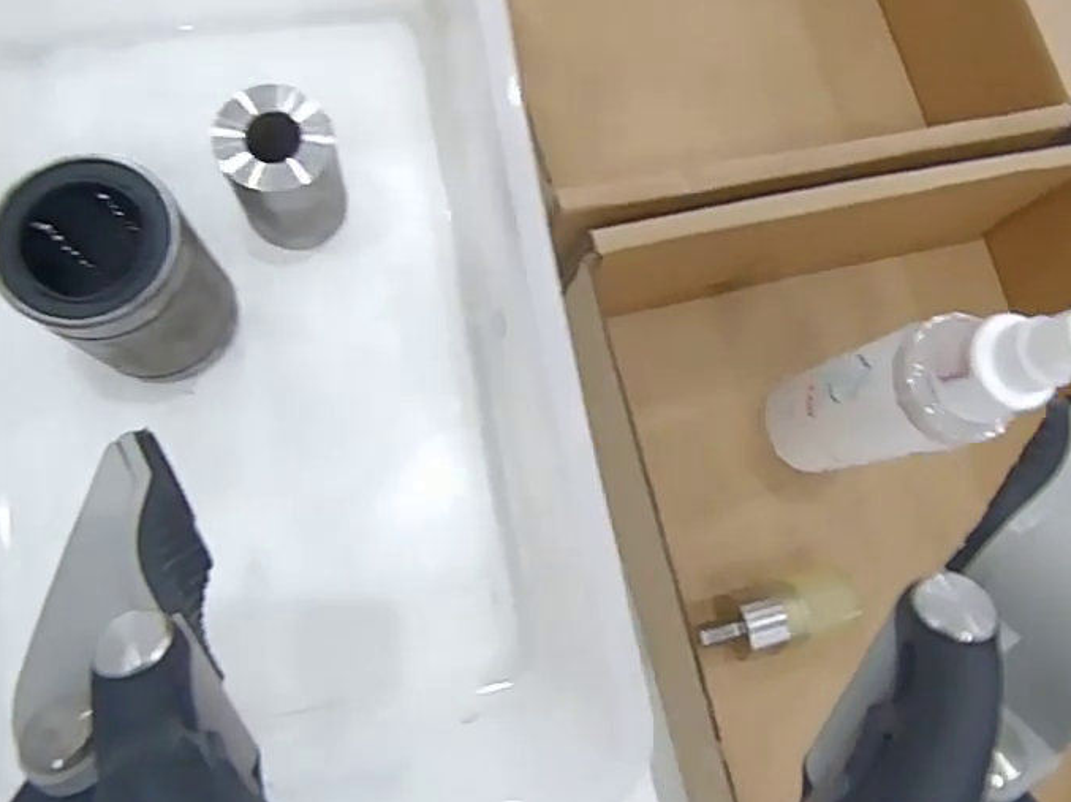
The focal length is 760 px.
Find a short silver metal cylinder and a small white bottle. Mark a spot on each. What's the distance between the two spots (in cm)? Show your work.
Short silver metal cylinder: at (268, 136), depth ≈ 24.6 cm
Small white bottle: at (937, 385), depth ≈ 20.8 cm
Offset in the image plane ≈ 21.7 cm
Depth offset = 24.6 - 20.8 = 3.8 cm
Total distance = sqrt(offset in the image plane^2 + depth offset^2) = sqrt(21.7^2 + 3.8^2) = 22.0 cm
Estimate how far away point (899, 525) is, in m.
0.305
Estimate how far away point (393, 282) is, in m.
0.289
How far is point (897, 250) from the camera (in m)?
0.320
